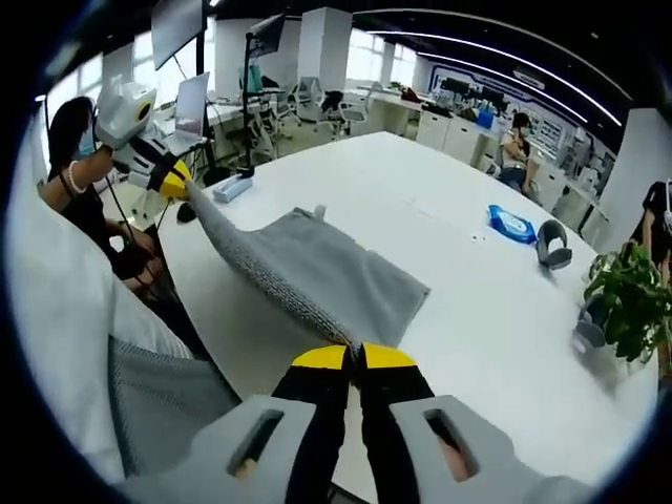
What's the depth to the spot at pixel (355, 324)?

Looks like 32.2 centimetres.

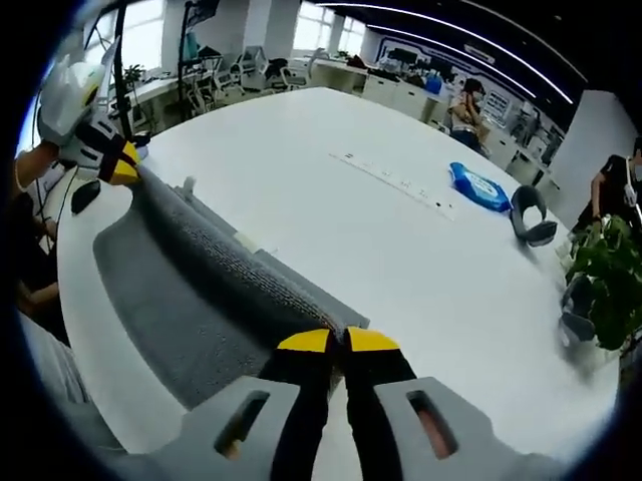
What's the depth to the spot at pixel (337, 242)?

Looks like 26.0 centimetres.

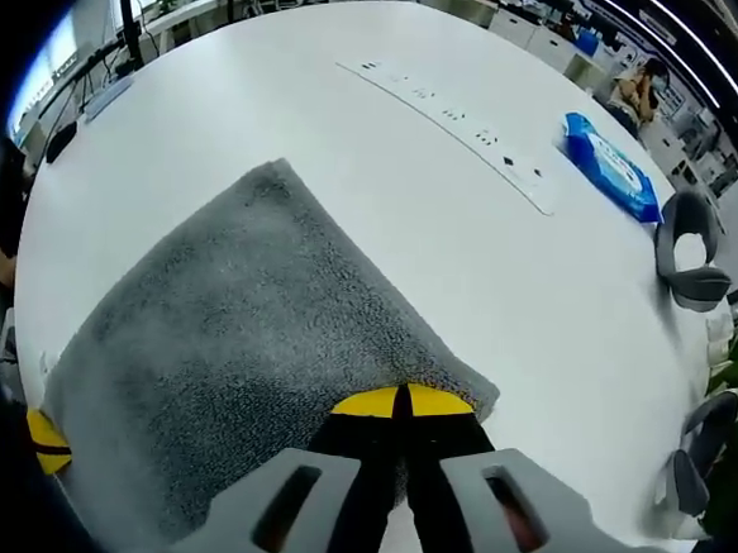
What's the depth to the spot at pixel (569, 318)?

Looks like 15.0 centimetres.

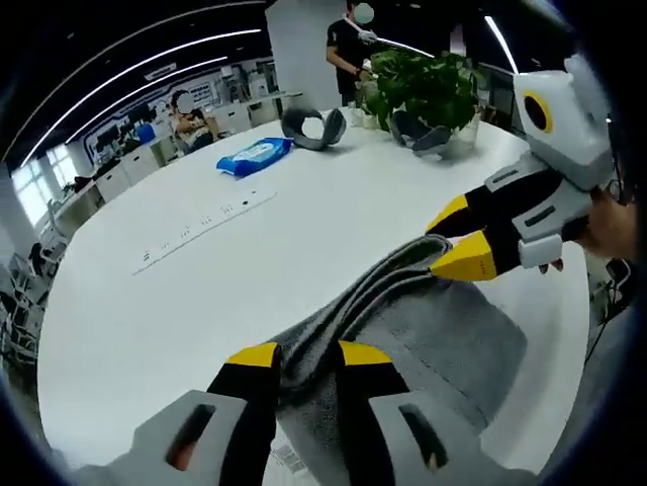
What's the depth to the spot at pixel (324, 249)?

Looks like 25.3 centimetres.

